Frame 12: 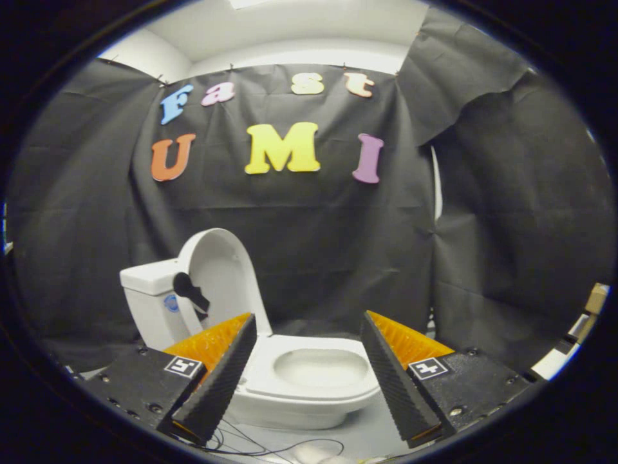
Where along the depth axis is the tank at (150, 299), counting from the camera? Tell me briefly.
Maybe 0.284 m.
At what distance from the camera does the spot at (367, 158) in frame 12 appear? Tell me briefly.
The depth is 1.012 m.
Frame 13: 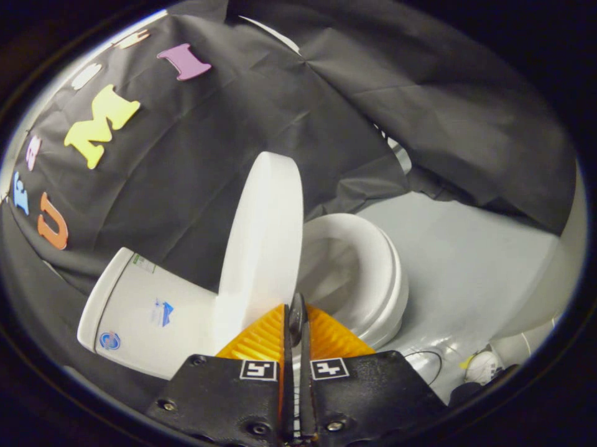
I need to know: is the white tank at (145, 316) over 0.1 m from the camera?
yep
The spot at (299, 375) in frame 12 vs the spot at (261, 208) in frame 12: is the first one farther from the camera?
nope
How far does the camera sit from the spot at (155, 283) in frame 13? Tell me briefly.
0.401 m.
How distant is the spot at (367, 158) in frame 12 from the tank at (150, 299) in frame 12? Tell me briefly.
About 1.125 m apart.
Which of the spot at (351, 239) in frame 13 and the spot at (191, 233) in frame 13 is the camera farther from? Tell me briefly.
Looks like the spot at (191, 233) in frame 13.
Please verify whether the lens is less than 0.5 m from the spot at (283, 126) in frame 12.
nope
